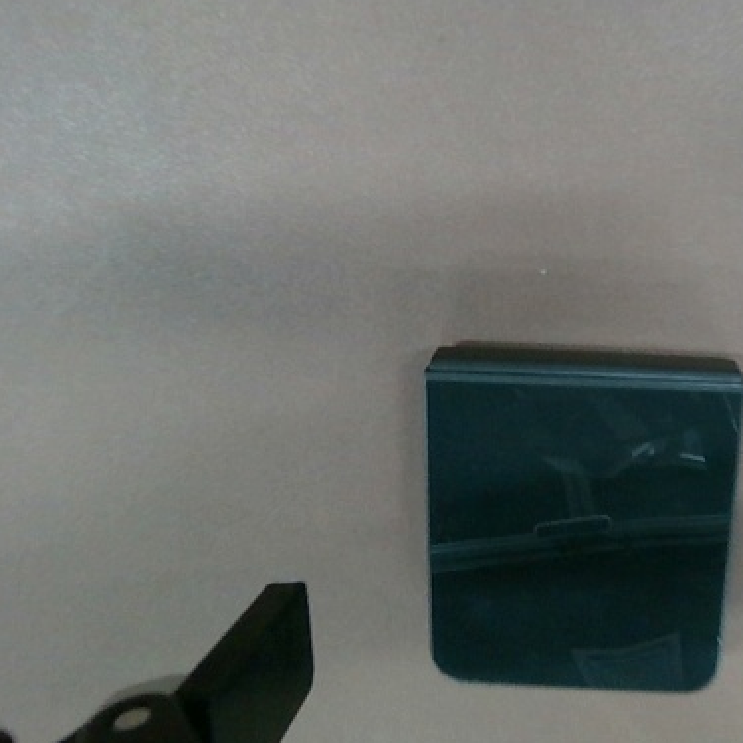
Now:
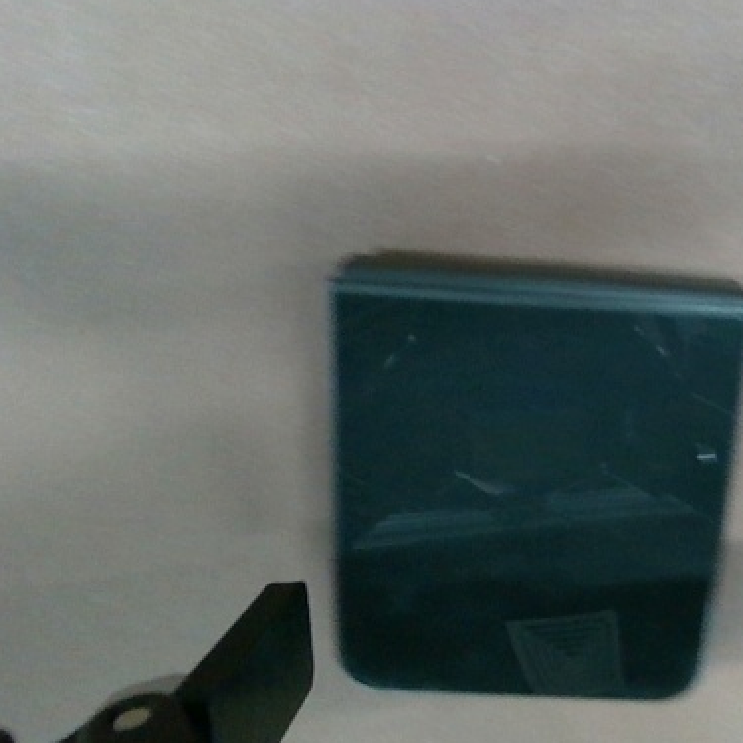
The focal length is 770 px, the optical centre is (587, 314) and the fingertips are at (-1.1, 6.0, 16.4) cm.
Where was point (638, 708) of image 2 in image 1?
[672, 697]
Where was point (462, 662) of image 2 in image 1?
[529, 661]
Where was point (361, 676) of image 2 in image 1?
[447, 670]
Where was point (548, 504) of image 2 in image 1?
[593, 535]
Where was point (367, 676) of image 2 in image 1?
[452, 670]
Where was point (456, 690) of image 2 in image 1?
[525, 683]
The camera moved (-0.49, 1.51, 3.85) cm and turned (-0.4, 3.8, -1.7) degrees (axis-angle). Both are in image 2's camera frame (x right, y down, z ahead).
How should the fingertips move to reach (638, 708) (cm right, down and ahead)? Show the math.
In image 1: (672, 697)
Lens distortion: small
With the camera's turn undone = (672, 697) rotated by (0.4, -3.8, 1.7) degrees = (609, 690)
Shift in x = 609 − 638 = -29 px
Pixels from centre = 609 − 587 = 22 px
Depth = (focal length × move right − pixels from centre × move ahead) / shift = (770 × (-0.49) − 22 × 3.85) / (-29) = (-377.3 − 84.7) / (-29) = -462 / (-29) = 15.9 cm
Right of the camera = (x − centre x) × depth / focal length = (638 − 587) × 15.9 / 770 = 1.1 cm
Down from the camera = (y − centre y) × depth / focal length = (708 − 314) × 15.9 / 770 = 8.1 cm
From the fingertips = (right, down, depth) − fingertips = (1.1, 8.1, 15.9) − (-1.1, 6.0, 16.4) = (2.2, 2.1, -0.5) cm
Is that point where the fingertips would close? no
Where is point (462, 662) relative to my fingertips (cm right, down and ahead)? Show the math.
In image 1: (529, 661)
Lens distortion: small
With the camera's turn undone = (529, 661) rotated by (0.4, -3.8, 1.7) degrees = (467, 655)
Shift in y = 655 − 662 = -7 px, too small to triangulate
Estimated depth ≈ 14.5 cm
Right of the camera = (x − centre x) × depth / focal length = (462 − 587) × 14.5 / 770 = -2.4 cm
Down from the camera = (y − centre y) × depth / focal length = (662 − 314) × 14.5 / 770 = 6.6 cm
From the fingertips = (right, down, depth) − fingertips = (-2.4, 6.6, 14.5) − (-1.1, 6.0, 16.4) = (-1.3, 0.6, -1.9) cm
Is that point where the fingertips would close? yes
